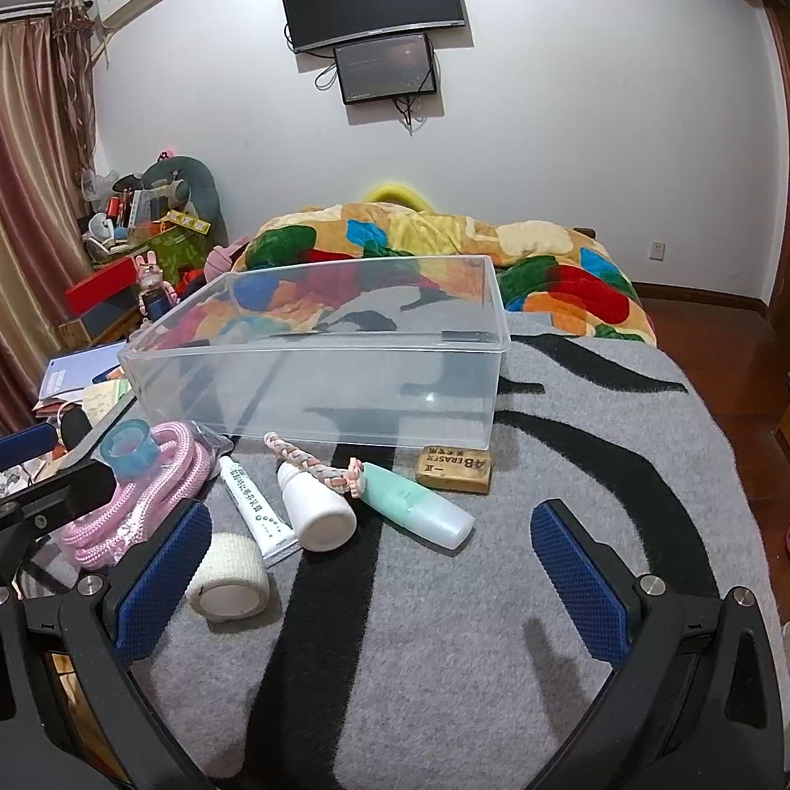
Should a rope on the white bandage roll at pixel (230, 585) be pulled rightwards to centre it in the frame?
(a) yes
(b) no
(a) yes

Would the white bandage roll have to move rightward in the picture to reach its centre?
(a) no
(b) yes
(b) yes

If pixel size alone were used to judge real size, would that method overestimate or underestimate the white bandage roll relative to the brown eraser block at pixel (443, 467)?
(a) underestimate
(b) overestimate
(b) overestimate

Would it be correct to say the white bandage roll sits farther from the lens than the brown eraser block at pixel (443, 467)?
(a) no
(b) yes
(a) no

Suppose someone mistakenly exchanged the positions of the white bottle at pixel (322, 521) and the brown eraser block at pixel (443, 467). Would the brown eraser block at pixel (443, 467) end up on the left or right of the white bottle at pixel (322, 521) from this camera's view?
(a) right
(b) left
(b) left

